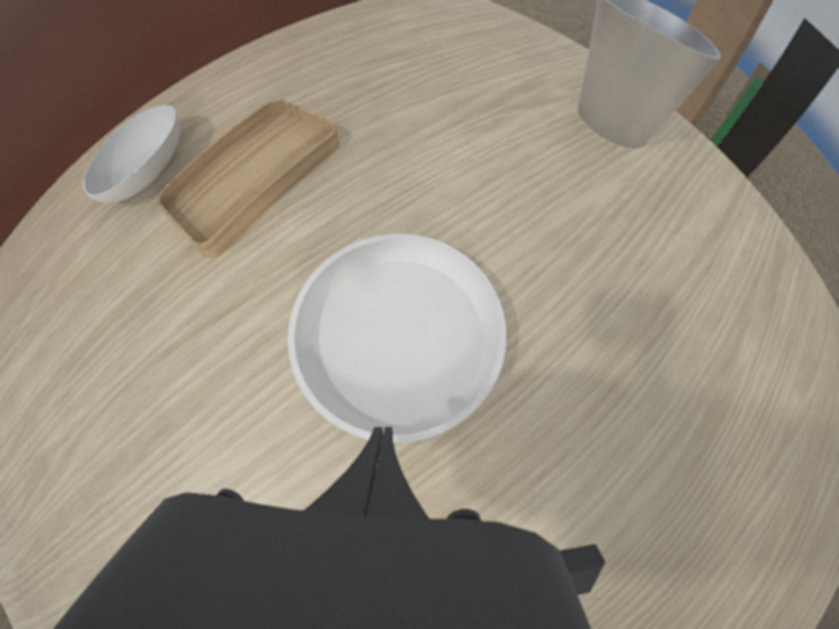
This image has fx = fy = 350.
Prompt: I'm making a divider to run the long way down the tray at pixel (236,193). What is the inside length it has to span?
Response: 111 mm

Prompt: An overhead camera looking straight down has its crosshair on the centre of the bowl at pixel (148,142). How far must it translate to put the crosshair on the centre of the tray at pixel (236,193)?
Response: 111 mm

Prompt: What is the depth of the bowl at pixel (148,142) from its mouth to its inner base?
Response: 27 mm

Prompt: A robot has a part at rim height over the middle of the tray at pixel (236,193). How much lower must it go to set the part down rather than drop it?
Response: 11 mm

